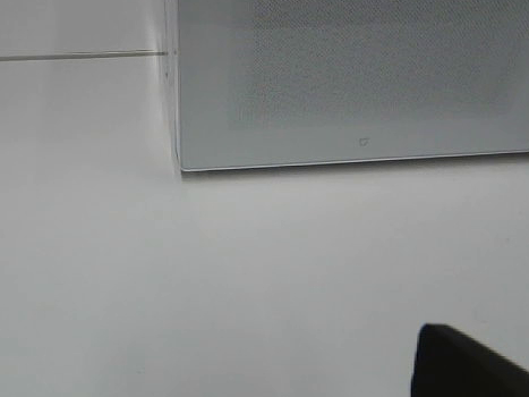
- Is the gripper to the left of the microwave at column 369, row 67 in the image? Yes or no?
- yes
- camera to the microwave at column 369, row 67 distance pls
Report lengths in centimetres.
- Roughly 39.7 cm.
